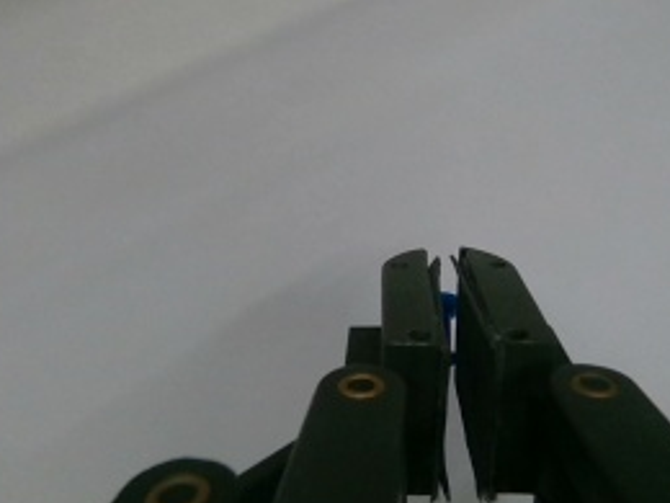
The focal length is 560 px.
[INFO] sensor-to-surface at (537, 3) distance: 19.2 centimeters
[INFO] distance camera to the surface at (529, 326): 7.9 centimeters
[INFO] camera depth of the surface at (106, 414): 12.4 centimeters
[INFO] the surface at (593, 450) distance from viewpoint: 5.7 centimeters
[INFO] farther from lens, the surface at (475, 132) or the surface at (400, 321): The surface at (475, 132)
[INFO] the surface at (503, 318) camera range: 8.1 centimeters
[INFO] d(the surface at (593, 450), the surface at (537, 3)): 17.9 centimeters
[INFO] d(the surface at (400, 321), the surface at (106, 414)): 7.5 centimeters
